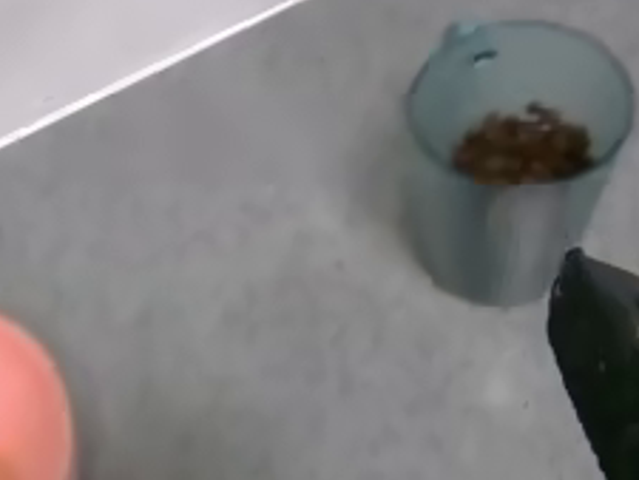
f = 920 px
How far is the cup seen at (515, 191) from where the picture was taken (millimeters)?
363 mm
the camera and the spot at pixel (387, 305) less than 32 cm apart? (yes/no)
no
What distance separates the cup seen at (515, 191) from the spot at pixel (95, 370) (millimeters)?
226 mm
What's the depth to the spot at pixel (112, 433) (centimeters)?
44.1 cm
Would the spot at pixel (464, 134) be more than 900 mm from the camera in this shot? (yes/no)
no
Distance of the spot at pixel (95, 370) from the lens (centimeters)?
46.1 cm
